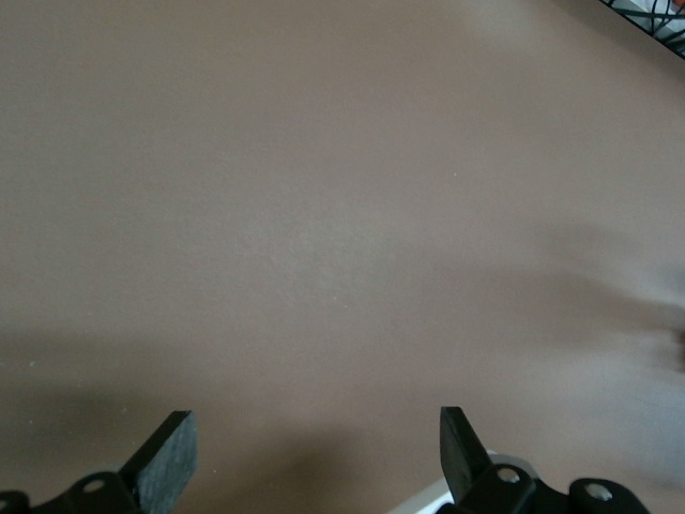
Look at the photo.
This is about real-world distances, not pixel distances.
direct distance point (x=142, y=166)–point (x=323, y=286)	161 mm
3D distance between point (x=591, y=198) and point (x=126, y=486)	505 mm
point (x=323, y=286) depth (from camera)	342 mm
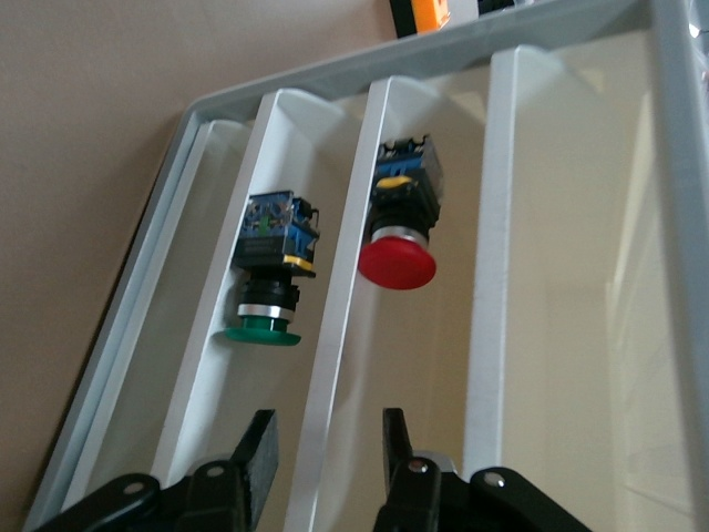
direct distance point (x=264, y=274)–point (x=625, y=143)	207 mm
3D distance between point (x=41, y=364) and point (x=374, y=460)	180 mm
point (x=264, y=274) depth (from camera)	220 mm
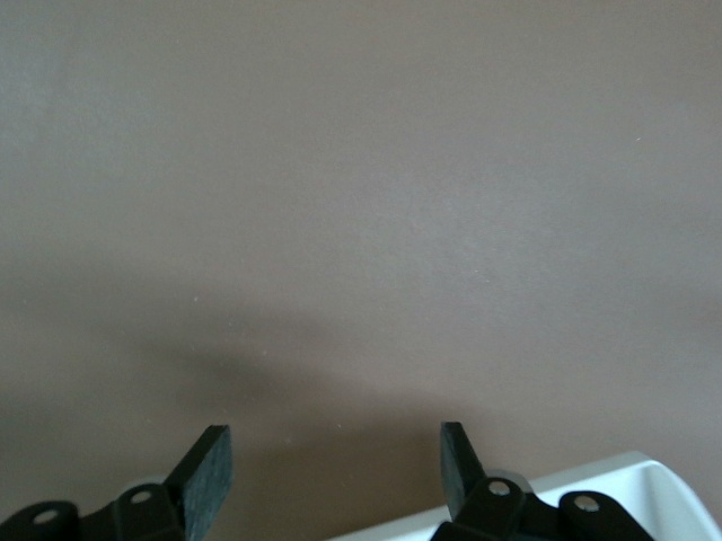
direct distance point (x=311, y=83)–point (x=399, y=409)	252 mm
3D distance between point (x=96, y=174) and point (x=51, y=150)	35 mm
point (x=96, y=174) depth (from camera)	310 mm
